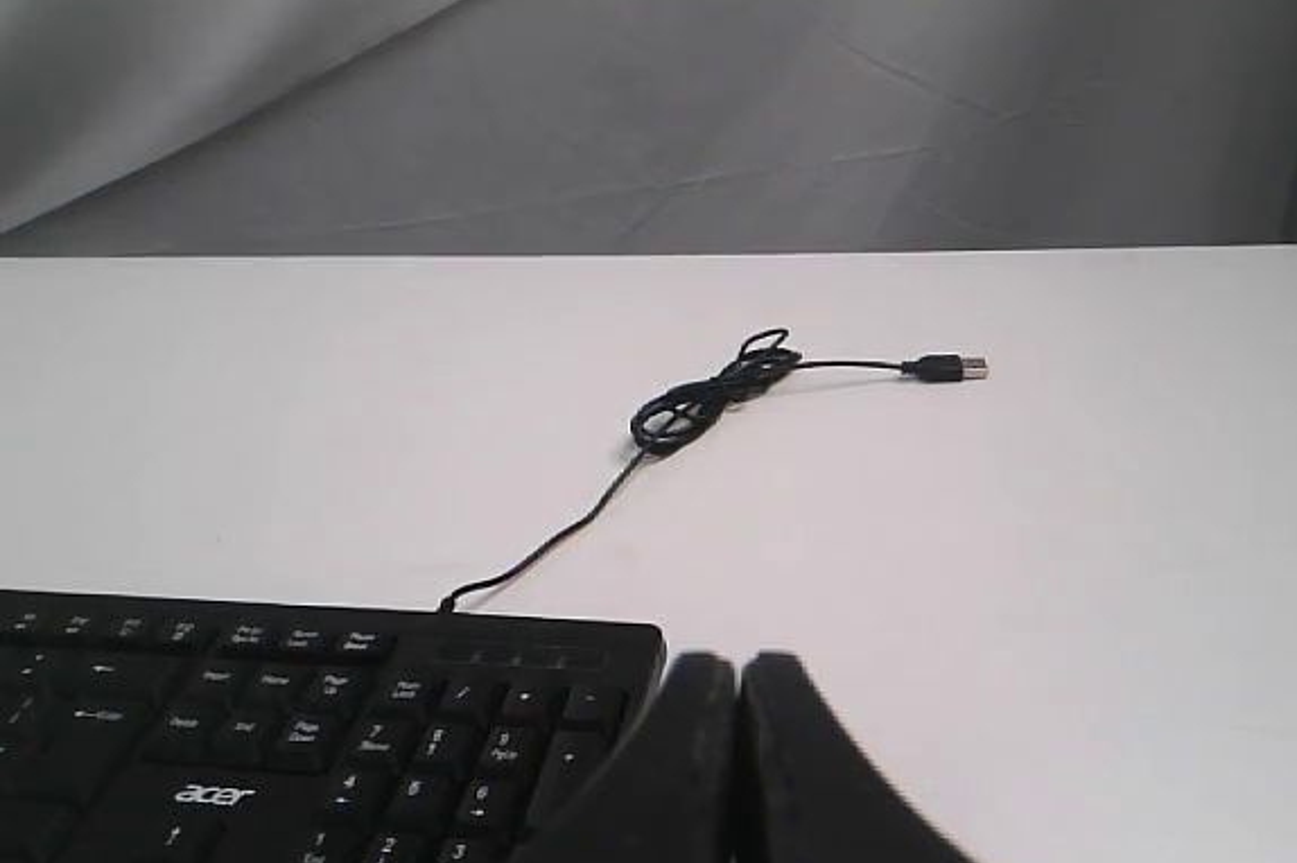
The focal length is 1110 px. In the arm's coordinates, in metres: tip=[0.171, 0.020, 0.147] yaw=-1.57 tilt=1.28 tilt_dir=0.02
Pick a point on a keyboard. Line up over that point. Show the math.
Keyboard: at (297, 798)
Spot straight below the gripper: below the picture
Offset right in the picture ≈ -0.121 m
Offset up in the picture ≈ 0.113 m
Picture right, in the arm's axes = (cos(yaw), sin(yaw)) = (cos(-1.57), sin(-1.57)) = (0.001, -1.000)
Picture up, in the arm's axes = (-sin(yaw), cos(yaw)) = (1.000, 0.001)
Move = offset right × picture right + offset up × picture up = -0.121 × (0.001, -1.000) + 0.113 × (1.000, 0.001) = (0.113, 0.121) m
New position = tip + move = (0.171, 0.020) + (0.113, 0.121) = (0.284, 0.141) m
Length of the move = √(0.113² + 0.121²) = 0.166 m
Already lined up (within 0.02 m)? 0.166 ≥ 0.02, so no
